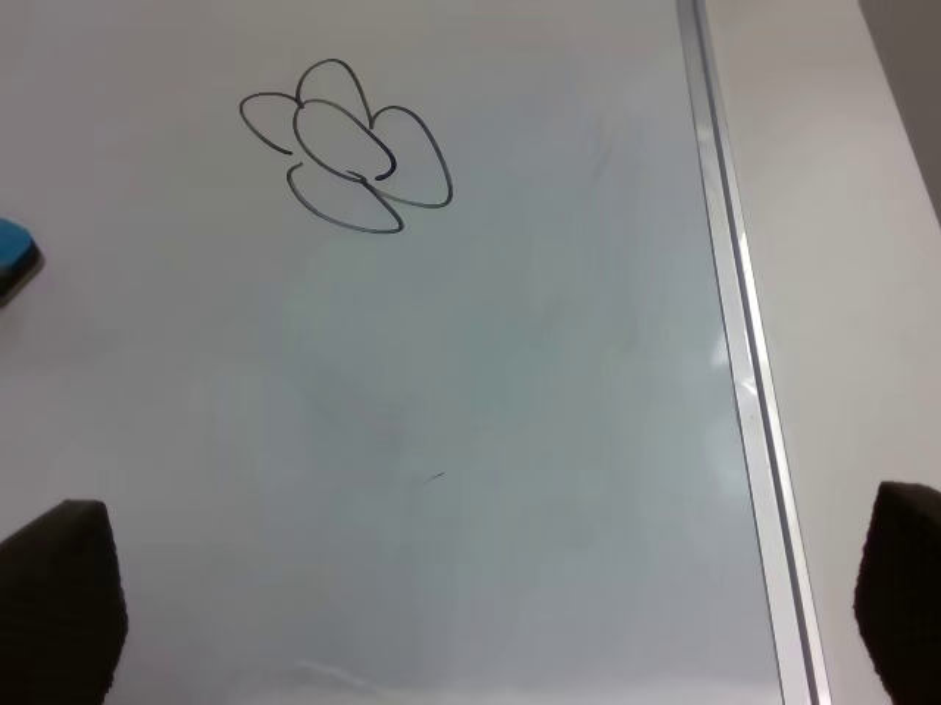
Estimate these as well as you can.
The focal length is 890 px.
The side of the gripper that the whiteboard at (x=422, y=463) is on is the left.
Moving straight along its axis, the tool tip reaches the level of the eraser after 0.36m.
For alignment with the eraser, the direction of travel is left.
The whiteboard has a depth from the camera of 0.42m.
